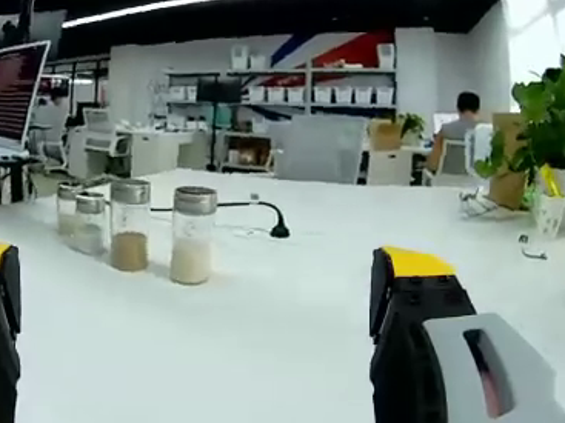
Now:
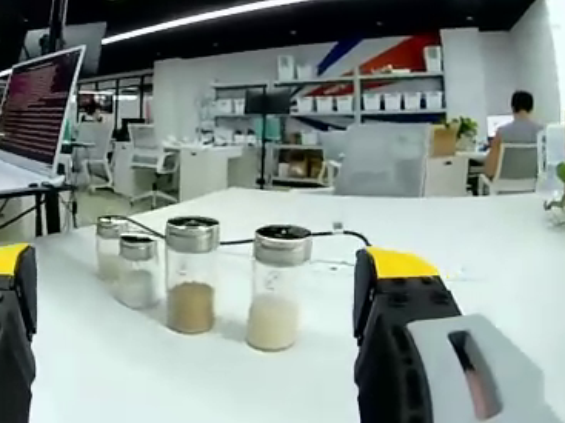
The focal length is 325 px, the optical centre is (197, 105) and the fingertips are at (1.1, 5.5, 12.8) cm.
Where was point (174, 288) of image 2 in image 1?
[117, 235]
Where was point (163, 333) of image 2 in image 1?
[109, 271]
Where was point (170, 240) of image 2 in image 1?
[114, 195]
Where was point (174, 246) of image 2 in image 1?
[116, 199]
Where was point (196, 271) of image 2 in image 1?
[132, 219]
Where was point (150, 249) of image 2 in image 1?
[99, 205]
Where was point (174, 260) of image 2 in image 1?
[117, 214]
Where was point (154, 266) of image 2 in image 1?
[102, 221]
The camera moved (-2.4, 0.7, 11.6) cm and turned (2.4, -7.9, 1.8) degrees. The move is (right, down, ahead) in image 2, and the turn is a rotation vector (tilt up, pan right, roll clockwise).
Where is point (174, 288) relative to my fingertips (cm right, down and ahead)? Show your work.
Match in image 1: (117, 235)
Lens distortion: too large to triangulate
Estimated depth: about 28.7 cm
Right of the camera: about -2.3 cm
Down from the camera: about 18.3 cm
Offset = (right, down, depth) - fingertips = (-2.3, 18.3, 28.7) - (1.1, 5.5, 12.8) = (-3.4, 12.8, 15.9) cm
Would closing now pinch that exact spot? no
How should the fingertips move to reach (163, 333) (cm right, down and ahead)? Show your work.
Match in image 1: (109, 271)
Lens distortion: too large to triangulate
Estimated depth: about 27.8 cm
Right of the camera: about -3.6 cm
Down from the camera: about 23.9 cm
Offset = (right, down, depth) - fingertips = (-3.6, 23.9, 27.8) - (1.1, 5.5, 12.8) = (-4.7, 18.4, 15.0) cm
Would closing now pinch that exact spot? no
